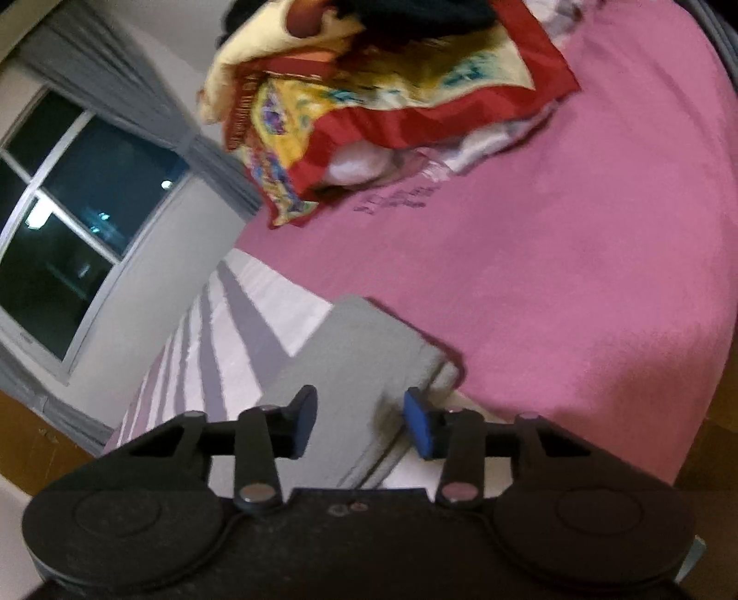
Question: The spot at (x=114, y=414) vs the spot at (x=549, y=70): is the first one farther from the camera?
Answer: Yes.

Question: From this vantage point, how far off is the spot at (x=144, y=347)? Round it.
Answer: About 1.7 metres.

Question: how far away is the spot at (x=320, y=124) from the camera in this shot
Round it.
Answer: About 0.4 metres.

Question: Guess how far the spot at (x=456, y=49) is from the lens. Round it.
Answer: About 0.3 metres.

Question: Estimate the camera's range to the spot at (x=175, y=178). Round it.
Answer: About 1.7 metres.

Question: What distance separates the spot at (x=70, y=221) from the camera? Round it.
Answer: About 1.5 metres.

Question: what is distance between the spot at (x=456, y=49) and the spot at (x=320, y=124)
Round it.
Answer: About 0.2 metres.

